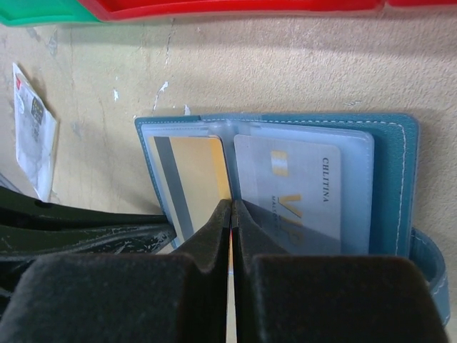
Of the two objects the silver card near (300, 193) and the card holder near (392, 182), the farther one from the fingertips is the card holder.
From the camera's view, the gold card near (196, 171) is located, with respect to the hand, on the left.
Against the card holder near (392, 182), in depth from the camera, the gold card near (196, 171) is farther.
